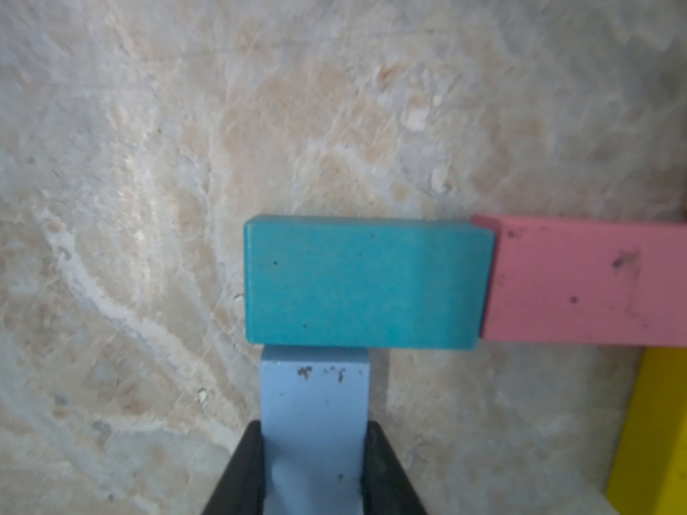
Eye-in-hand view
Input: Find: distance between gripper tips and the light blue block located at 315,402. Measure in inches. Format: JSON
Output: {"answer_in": 0.8}
